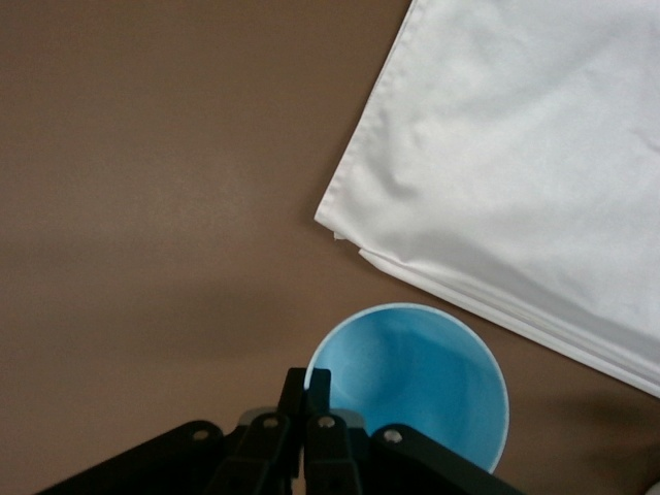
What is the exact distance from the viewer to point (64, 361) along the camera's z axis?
0.388 meters

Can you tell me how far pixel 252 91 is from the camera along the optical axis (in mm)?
362

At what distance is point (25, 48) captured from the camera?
0.362m

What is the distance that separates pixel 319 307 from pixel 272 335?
52 mm

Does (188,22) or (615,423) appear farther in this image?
(615,423)

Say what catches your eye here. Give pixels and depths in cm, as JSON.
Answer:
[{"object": "blue cup", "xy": [414, 377], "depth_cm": 20.3}]

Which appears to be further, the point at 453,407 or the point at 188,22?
the point at 188,22

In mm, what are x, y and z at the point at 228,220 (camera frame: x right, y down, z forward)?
(-98, -29, 373)

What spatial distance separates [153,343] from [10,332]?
0.141m

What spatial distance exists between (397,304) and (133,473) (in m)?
0.106

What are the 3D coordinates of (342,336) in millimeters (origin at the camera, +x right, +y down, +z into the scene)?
(5, 44, 206)

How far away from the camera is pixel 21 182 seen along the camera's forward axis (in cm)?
37.3

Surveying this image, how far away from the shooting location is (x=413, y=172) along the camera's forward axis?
1.164 ft

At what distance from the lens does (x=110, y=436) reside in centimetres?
39.4

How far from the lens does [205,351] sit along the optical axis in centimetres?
38.5

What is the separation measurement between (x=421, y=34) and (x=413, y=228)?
6.74 inches

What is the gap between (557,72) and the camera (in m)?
0.351

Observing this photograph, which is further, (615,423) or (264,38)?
(615,423)
